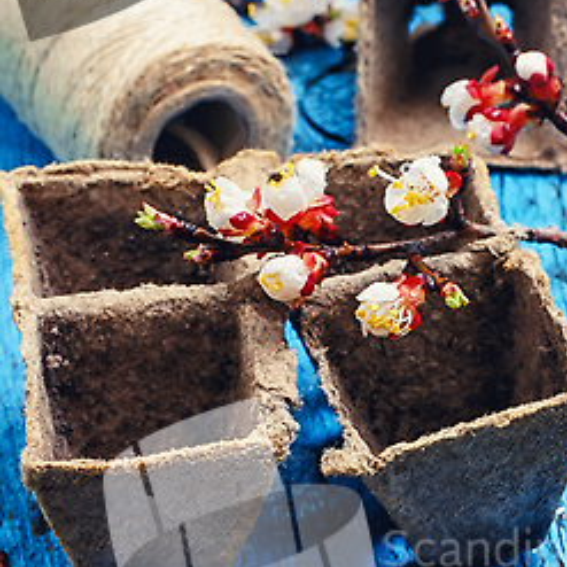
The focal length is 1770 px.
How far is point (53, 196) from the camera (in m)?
0.468
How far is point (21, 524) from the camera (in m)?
0.474
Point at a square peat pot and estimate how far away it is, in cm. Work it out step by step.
Pixel: (462, 405)
Opposite edges: (430, 258), (492, 558)
Span in the image = √((492 - 430)² + (558 - 258)²) = 306 px
Real span ≈ 7.7 cm
Depth = focal length · real span / span in the image = 1770 · 7.7 / 306 = 44.5 cm
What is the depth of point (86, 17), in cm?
54.3
